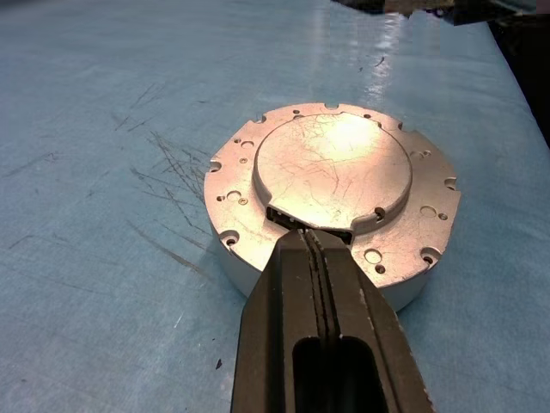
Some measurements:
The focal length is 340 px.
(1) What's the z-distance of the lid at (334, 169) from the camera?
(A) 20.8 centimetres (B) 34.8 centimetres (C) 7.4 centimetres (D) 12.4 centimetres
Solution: (D)
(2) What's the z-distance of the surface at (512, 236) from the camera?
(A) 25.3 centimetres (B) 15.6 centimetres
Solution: (B)
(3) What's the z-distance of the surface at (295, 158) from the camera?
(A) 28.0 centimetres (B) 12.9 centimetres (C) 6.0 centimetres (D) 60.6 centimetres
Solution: (B)
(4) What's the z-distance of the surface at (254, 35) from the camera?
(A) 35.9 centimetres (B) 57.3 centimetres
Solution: (A)
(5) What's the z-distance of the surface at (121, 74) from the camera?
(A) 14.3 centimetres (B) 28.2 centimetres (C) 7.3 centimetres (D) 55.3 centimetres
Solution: (B)
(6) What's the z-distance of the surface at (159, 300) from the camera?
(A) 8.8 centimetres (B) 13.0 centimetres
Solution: (B)
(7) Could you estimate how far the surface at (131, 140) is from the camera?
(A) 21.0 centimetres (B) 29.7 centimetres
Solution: (A)
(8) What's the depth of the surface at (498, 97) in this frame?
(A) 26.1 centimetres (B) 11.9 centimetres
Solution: (A)
